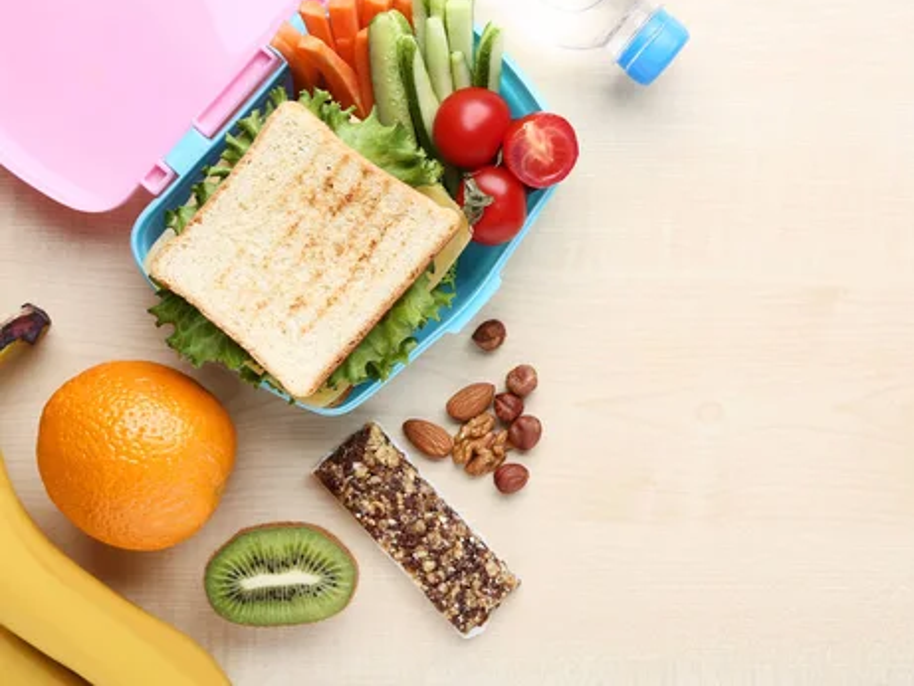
<question>For the log: distance between the sandwich at (x=310, y=250) and the kiwi half at (x=280, y=575)? In cm, please.</question>
<answer>13.3 cm</answer>
<question>What's the depth of the sandwich at (x=310, y=250) in this frame? In cm, please.</question>
<answer>69.5 cm</answer>
<question>Distance, the cherry tomato at (x=470, y=127) to the orange fruit at (x=135, y=455)? In cm, please.</question>
<answer>17.3 cm</answer>
<question>what's the real distance the point at (x=100, y=508) to the point at (x=730, y=197)
In cm, please.</question>
<answer>27.6 cm</answer>
